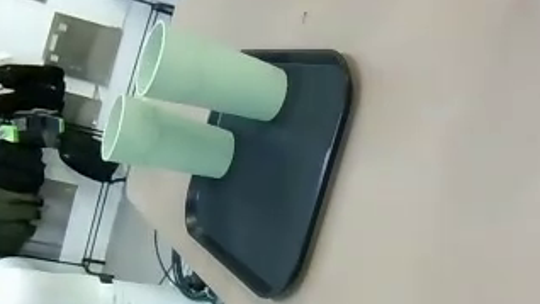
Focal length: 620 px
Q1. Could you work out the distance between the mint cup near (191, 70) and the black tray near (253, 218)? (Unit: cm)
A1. 18.6

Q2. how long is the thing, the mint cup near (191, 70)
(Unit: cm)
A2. 17.1

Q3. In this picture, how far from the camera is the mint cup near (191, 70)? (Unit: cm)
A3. 63.4

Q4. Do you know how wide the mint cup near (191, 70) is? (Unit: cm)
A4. 6.9

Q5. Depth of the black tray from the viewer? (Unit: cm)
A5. 71.4

